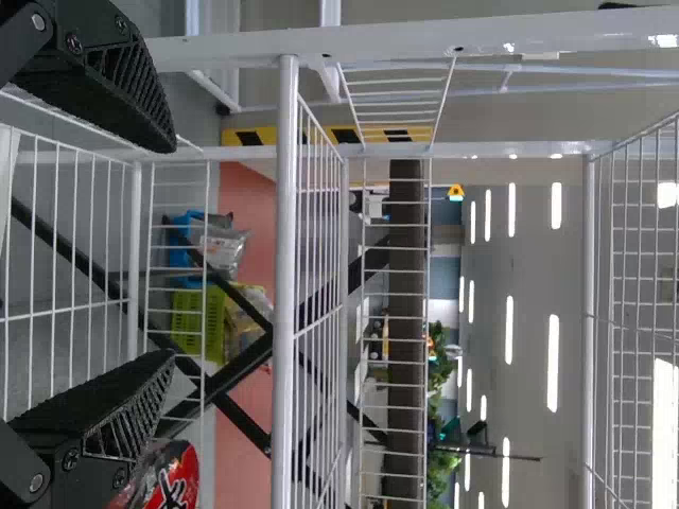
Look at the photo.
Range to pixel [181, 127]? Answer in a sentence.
From where the picture was taken, pixel [181, 127] is about 1.453 metres away.
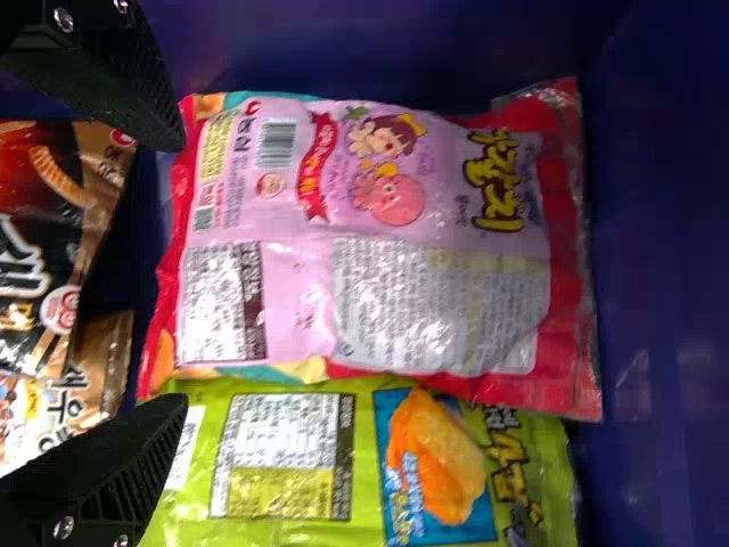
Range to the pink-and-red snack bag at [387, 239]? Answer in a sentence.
From where the picture was taken, the pink-and-red snack bag at [387, 239] is about 0.210 metres away.
